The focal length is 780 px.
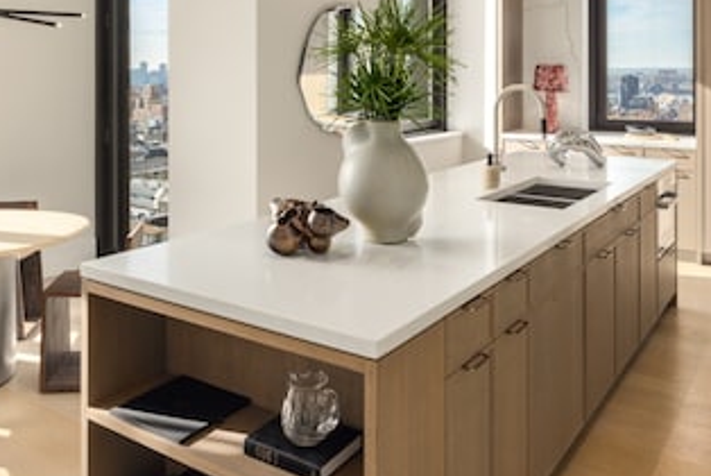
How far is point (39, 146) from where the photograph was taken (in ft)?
16.2

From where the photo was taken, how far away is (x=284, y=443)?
1.78 metres

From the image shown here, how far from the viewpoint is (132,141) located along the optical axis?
5.27 metres

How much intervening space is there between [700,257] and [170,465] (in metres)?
4.51

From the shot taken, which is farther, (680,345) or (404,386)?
(680,345)

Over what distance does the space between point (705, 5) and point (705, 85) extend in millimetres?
550

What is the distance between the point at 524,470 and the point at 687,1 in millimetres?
4817

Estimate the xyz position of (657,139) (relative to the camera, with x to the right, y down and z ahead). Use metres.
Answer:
(2.22, -0.74, 5.73)

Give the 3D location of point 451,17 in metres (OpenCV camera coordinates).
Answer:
(0.80, -1.83, 6.31)

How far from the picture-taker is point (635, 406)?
320 cm

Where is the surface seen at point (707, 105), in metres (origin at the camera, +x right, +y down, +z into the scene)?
(2.45, -0.93, 5.41)

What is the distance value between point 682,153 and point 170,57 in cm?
363

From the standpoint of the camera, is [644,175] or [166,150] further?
[166,150]

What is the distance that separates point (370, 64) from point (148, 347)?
98cm

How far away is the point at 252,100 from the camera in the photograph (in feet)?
13.9

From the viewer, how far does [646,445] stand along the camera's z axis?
9.46 ft

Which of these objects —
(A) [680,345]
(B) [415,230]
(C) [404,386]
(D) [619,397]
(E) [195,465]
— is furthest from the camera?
(A) [680,345]

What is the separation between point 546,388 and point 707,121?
3.84 metres

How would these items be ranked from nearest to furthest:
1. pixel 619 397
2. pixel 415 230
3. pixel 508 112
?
pixel 415 230 → pixel 619 397 → pixel 508 112

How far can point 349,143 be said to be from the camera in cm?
215

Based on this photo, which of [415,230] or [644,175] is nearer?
[415,230]

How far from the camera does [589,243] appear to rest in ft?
8.79

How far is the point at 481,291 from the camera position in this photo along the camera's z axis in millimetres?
1811
